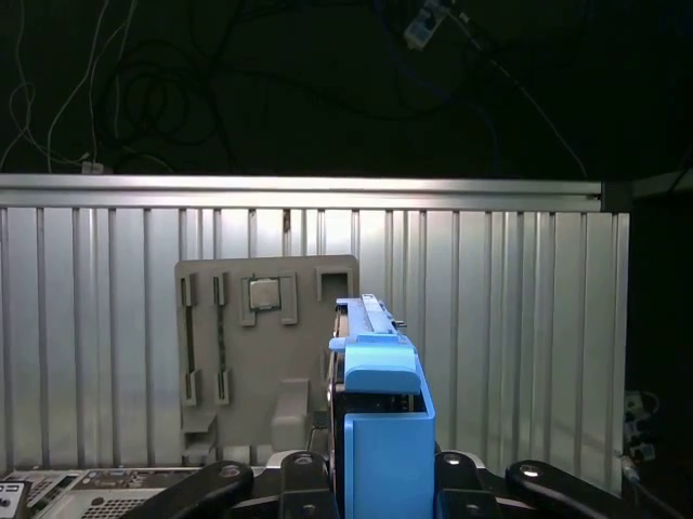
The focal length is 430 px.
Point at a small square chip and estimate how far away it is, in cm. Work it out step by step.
Location: (263, 295)
Opposite edges: (263, 279), (265, 309)
Size in the image = √((265 − 263)² + (309 − 279)²) = 30 px
Actual size ≈ 3.4 cm
Depth = focal length × actual size / size in the image = 430 × 3.4 / 30 = 48.7 cm
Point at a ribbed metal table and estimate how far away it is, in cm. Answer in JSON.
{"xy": [519, 325], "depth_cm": 51.9}
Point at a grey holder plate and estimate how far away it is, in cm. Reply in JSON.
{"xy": [266, 358], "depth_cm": 49.4}
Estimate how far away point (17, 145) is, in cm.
130.1
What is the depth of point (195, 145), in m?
1.319
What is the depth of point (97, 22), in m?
1.293
